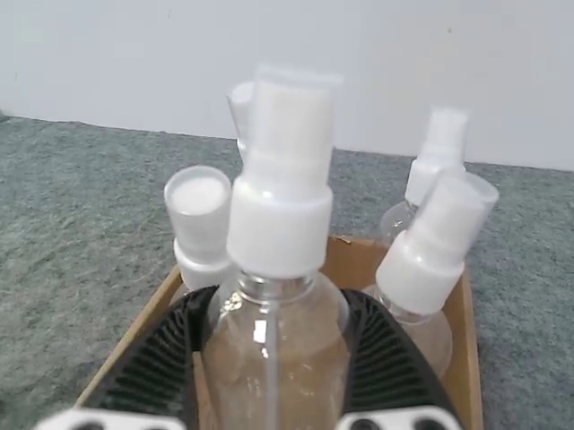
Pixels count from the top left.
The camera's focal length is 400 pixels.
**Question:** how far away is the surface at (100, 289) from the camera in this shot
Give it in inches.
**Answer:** It's about 11.0 inches away.

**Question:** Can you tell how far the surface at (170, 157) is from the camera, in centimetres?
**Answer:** It's 44.6 centimetres away.

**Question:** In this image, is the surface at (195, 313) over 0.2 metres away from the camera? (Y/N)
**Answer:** N

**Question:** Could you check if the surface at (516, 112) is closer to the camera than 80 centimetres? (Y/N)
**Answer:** Y

